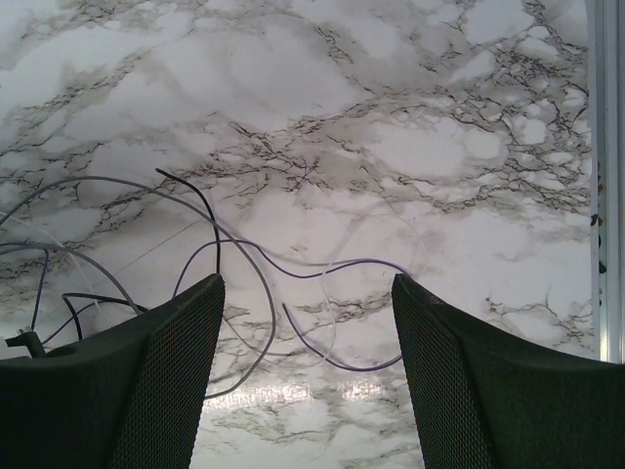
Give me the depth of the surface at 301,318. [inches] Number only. 12.8
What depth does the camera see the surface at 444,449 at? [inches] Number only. 3.6
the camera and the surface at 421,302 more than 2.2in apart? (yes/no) Yes.
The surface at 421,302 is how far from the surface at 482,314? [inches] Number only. 9.9
